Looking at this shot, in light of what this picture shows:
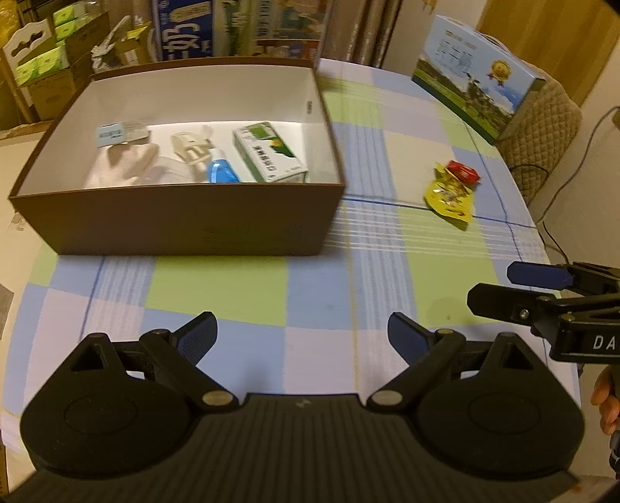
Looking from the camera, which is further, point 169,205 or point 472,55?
point 472,55

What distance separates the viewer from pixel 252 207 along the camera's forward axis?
0.235 metres

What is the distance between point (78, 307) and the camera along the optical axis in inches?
9.56

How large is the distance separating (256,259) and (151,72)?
31.0 centimetres

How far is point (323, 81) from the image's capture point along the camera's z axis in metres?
0.537

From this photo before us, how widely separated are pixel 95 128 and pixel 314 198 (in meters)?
0.377

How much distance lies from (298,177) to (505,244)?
13.36 inches

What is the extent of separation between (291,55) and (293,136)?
0.155 metres

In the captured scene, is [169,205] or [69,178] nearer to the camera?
[169,205]

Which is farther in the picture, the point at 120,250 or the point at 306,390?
the point at 120,250

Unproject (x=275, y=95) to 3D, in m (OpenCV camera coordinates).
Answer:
(-0.044, -0.221, 0.388)

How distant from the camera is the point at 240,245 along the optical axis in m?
0.289

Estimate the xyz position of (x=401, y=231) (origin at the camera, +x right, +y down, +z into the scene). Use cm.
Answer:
(12.5, -1.6, 35.8)

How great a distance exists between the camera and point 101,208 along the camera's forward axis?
0.208m

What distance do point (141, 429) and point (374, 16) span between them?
1.572 m

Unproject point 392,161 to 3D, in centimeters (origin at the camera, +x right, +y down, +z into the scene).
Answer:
(13.8, -13.1, 42.8)

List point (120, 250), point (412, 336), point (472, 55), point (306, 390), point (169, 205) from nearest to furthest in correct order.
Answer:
point (412, 336) < point (169, 205) < point (306, 390) < point (120, 250) < point (472, 55)

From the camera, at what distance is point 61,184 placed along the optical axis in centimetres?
26.8

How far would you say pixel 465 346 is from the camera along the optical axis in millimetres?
83

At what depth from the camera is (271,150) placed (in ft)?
1.165

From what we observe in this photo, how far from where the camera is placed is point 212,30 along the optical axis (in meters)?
0.329

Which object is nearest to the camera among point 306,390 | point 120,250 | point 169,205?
point 169,205

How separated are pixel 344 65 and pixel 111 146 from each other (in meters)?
0.557
